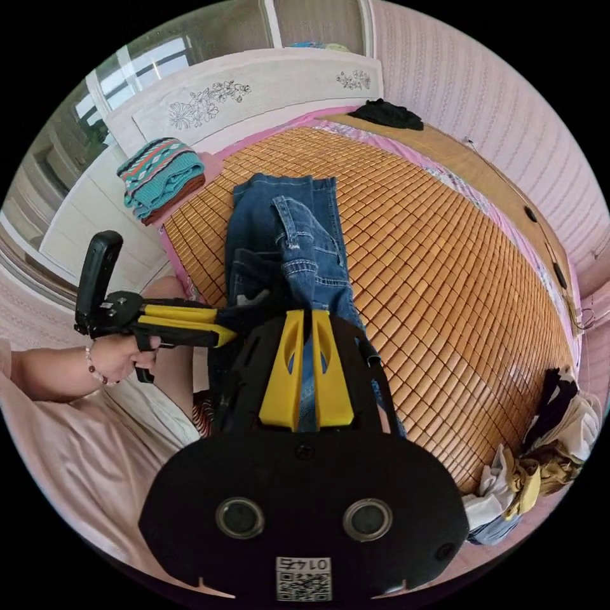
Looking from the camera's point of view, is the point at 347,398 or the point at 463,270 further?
the point at 463,270

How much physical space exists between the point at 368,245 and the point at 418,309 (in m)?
0.173

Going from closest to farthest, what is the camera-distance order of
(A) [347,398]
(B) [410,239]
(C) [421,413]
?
(A) [347,398] < (C) [421,413] < (B) [410,239]

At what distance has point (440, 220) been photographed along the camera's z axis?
375 millimetres

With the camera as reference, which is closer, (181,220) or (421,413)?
(421,413)

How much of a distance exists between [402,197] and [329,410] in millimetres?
567

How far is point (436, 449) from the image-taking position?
22.4cm

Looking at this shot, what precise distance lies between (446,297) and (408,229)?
0.616 feet

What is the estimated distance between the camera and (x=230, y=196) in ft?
1.539

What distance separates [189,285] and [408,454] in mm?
495

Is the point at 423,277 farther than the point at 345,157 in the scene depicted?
No

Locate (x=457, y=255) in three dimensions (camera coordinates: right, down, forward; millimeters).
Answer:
(383, -141, 340)

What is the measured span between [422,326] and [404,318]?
0.140 feet

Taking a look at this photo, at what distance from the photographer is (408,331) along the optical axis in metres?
0.305

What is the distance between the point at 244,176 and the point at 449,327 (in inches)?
29.43

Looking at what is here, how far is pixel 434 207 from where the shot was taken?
39.1 cm

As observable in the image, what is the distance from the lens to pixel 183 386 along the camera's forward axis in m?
0.303

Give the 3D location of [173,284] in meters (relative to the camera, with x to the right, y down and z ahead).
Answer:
(-0.353, -0.071, 0.395)

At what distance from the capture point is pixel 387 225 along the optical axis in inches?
14.94

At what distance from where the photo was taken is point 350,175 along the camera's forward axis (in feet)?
1.462

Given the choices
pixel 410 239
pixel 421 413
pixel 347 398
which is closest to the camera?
pixel 347 398

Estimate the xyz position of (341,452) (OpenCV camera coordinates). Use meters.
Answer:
(0.011, 0.043, 0.043)

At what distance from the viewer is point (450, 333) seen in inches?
11.60
